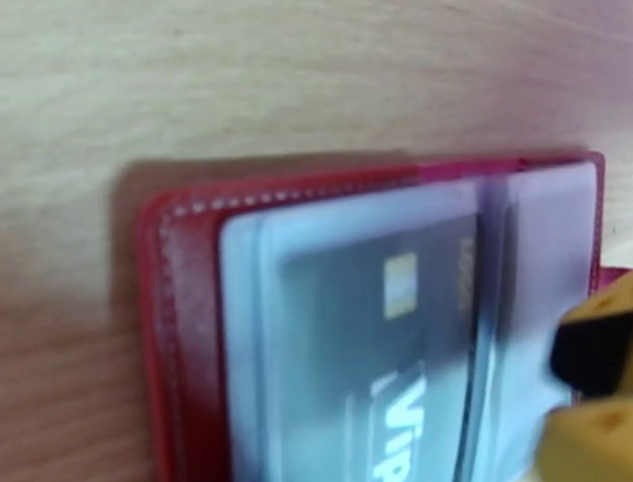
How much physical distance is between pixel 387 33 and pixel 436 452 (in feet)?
0.30

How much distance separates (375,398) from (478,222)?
1.72 inches

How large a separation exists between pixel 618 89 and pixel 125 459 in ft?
0.67

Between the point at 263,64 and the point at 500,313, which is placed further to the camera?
the point at 500,313

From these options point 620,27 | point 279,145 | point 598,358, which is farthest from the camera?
point 620,27

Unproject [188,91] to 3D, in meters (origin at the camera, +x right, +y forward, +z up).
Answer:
(-0.019, 0.083, 0.022)

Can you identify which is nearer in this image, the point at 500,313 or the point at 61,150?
the point at 61,150

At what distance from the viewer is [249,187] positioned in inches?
3.54

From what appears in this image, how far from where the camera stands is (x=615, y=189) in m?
0.20

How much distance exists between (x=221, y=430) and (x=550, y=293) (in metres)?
0.10

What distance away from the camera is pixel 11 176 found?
0.224 ft

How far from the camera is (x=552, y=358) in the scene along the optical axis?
125mm

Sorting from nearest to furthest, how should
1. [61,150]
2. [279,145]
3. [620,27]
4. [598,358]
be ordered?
[61,150], [279,145], [598,358], [620,27]

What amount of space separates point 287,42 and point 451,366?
77 millimetres

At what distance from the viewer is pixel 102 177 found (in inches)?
3.03

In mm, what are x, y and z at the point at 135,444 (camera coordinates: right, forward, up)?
(-29, 87, -34)

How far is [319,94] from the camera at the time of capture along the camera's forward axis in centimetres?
9.9

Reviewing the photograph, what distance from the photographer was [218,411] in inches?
3.50

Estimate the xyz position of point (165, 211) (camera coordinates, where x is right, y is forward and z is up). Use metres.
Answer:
(-0.021, 0.080, 0.004)

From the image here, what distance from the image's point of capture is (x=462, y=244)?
119 mm

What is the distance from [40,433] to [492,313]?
0.328ft

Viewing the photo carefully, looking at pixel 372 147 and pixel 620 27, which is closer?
pixel 372 147

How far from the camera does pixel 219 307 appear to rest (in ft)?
0.28
